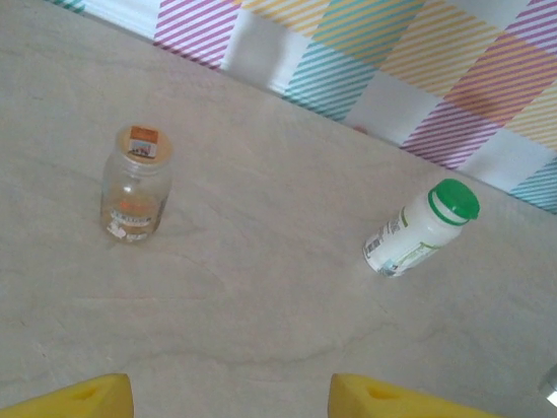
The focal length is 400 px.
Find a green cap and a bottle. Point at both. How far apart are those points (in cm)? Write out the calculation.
Green cap: pixel (453, 193), depth ≈ 32.9 cm
Bottle: pixel (430, 222), depth ≈ 33.6 cm
Offset across the image ≈ 2.9 cm
Depth offset = 33.6 − 32.9 = 0.7 cm
Distance = √(offset across the image² + depth offset²) = √(2.9² + 0.7²) = 3.0 cm
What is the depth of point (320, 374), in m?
0.33
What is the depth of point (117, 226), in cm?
31.3
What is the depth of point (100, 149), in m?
0.38
